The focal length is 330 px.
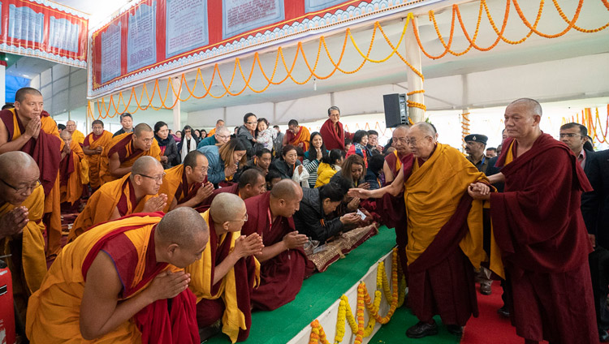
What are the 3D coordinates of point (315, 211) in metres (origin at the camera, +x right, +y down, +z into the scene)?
(0.10, 0.37, 3.16)

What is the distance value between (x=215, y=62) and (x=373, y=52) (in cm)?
387

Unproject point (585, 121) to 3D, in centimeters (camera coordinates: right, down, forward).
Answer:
(849, -154, 1005)

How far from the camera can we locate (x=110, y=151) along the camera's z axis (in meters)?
3.95

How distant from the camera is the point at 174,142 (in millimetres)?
5906

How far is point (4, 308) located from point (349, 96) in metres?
11.3

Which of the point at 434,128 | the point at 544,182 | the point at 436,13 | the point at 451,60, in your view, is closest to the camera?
the point at 544,182

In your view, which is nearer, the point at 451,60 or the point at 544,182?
the point at 544,182

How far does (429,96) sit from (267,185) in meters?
7.87

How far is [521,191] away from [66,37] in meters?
11.9

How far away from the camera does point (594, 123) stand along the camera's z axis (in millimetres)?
9828

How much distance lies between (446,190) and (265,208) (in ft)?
4.55

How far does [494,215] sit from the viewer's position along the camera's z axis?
2318 millimetres

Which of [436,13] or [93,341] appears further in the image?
[436,13]

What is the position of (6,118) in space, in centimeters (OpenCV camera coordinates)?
(-251, -46, 280)

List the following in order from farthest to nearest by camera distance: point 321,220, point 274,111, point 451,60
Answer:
point 274,111 > point 451,60 > point 321,220

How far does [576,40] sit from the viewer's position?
730 cm

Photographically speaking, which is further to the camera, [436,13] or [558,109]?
[558,109]

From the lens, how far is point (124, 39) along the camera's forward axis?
9.17 meters

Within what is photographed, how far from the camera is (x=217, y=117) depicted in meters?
15.3

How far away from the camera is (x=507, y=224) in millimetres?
2281

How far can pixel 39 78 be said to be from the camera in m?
14.4

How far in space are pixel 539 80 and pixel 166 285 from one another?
1051 cm
